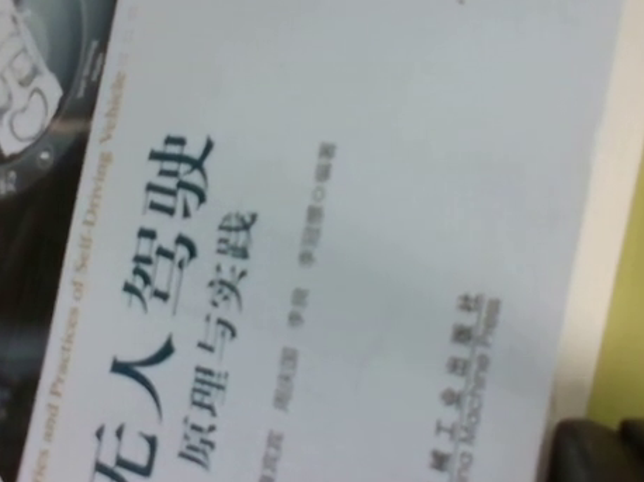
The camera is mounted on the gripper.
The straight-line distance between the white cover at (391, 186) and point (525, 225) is twenty-one millimetres.
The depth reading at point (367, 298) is one hundred twenty-eight millimetres.
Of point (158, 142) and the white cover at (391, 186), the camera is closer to the white cover at (391, 186).
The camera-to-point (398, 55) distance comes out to one hundred twenty-nine millimetres.
